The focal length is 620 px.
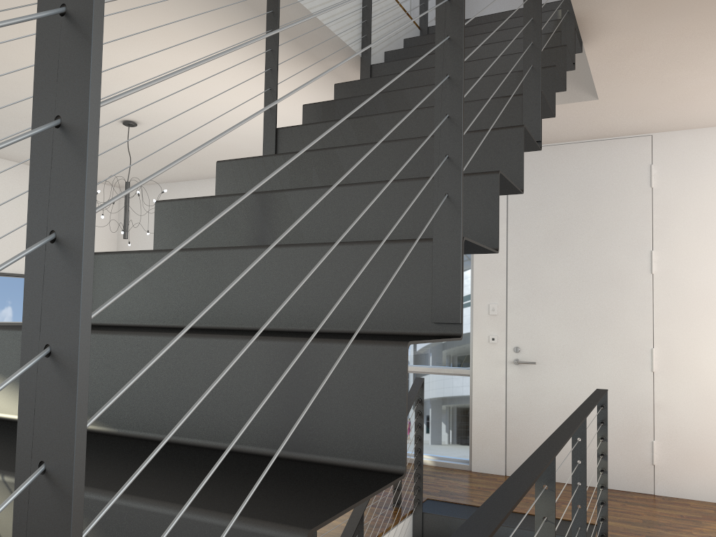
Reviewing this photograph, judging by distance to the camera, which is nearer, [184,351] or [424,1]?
[184,351]

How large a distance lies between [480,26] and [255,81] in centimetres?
115

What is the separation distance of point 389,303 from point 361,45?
2.04 meters

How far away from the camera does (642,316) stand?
3.79m

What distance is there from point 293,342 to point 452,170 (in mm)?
400

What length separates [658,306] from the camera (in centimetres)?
376

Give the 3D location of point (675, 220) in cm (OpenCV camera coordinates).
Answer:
(192, -39, 375)

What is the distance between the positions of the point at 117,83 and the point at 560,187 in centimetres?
273

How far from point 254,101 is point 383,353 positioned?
2.88 metres

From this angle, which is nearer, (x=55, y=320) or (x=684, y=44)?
(x=55, y=320)

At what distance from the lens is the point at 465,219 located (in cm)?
128

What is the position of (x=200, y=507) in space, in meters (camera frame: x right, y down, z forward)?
(-0.16, 0.23, 0.63)

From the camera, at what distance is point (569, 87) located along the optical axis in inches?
131

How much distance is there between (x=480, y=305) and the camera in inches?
167

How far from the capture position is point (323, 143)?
201 centimetres

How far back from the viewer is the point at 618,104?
334cm

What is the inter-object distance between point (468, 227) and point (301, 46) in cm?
176

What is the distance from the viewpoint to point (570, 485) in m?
3.89

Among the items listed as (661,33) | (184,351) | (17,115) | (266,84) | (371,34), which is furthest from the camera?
(17,115)

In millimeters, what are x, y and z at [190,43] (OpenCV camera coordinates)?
(-724, -1045, 2679)

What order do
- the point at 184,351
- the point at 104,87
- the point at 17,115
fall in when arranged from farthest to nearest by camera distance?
the point at 17,115, the point at 104,87, the point at 184,351

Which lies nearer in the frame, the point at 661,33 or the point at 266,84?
the point at 266,84

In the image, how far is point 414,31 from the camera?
3.40 m
